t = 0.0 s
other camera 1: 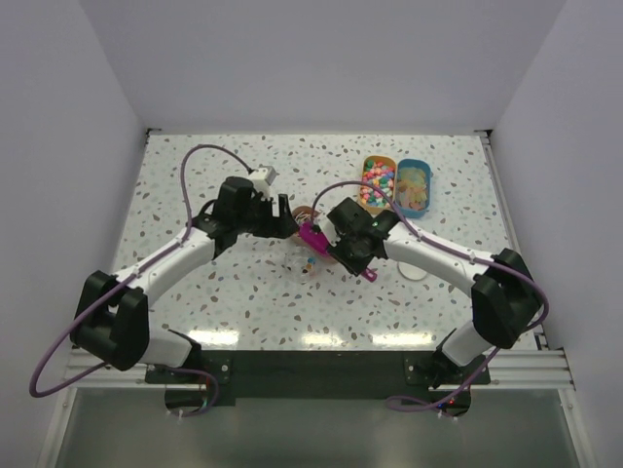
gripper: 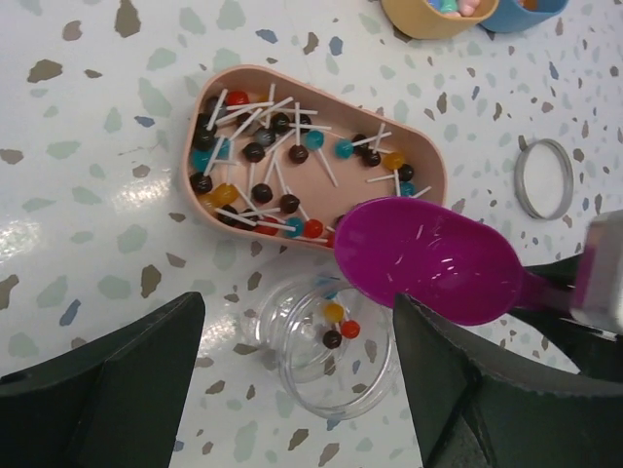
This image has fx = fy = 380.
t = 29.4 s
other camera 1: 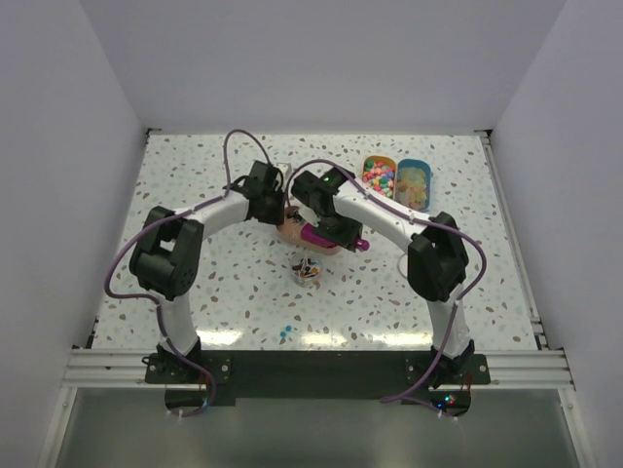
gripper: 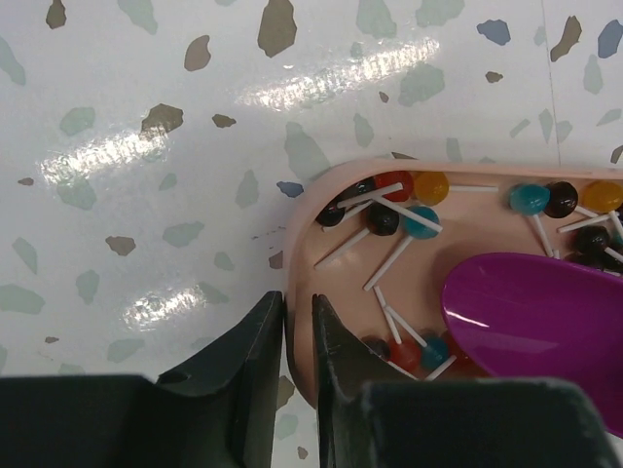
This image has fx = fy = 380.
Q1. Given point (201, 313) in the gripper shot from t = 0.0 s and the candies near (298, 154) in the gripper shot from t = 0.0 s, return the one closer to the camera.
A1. Point (201, 313) in the gripper shot from t = 0.0 s

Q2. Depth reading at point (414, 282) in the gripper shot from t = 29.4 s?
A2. 17.4 cm

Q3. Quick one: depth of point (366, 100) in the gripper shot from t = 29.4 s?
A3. 15.7 cm

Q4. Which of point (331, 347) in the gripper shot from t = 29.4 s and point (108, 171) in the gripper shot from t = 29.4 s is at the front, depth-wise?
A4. Point (331, 347) in the gripper shot from t = 29.4 s

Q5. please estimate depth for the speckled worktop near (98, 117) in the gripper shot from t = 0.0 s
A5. 22.6 cm

